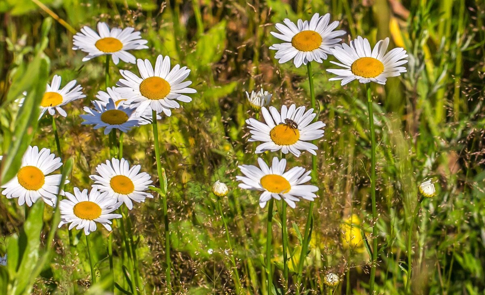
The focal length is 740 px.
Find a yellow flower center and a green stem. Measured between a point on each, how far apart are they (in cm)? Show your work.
Yellow flower center: pixel (367, 67), depth: about 46.6 cm
Green stem: pixel (314, 178), depth: about 46.9 cm
Difference across the image: about 7.7 cm
Depth difference = 46.9 - 46.6 = 0.3 cm
Straight-line distance = sqrt(difference across the image^2 + depth difference^2) = sqrt(7.7^2 + 0.3^2) = 7.7 cm
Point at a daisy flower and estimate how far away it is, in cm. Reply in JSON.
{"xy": [367, 62], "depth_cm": 47.0}
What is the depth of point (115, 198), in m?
0.476
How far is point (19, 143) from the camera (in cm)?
34.1
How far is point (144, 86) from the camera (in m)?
0.473
